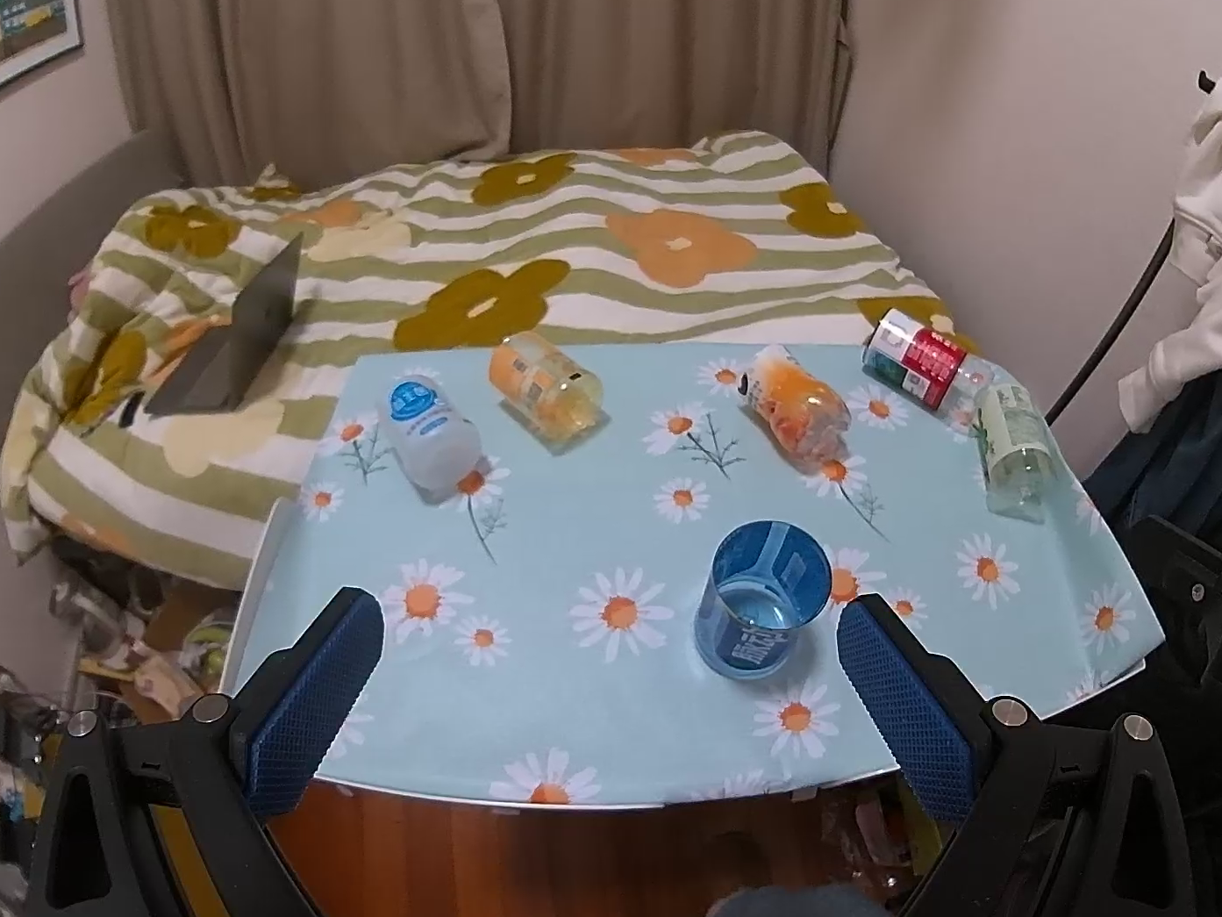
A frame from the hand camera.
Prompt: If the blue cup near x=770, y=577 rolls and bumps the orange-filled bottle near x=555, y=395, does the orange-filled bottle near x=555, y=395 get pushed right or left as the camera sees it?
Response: left

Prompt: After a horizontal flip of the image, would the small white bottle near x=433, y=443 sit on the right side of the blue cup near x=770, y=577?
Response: yes

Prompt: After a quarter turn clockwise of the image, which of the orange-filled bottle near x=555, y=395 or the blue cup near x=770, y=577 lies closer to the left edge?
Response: the blue cup

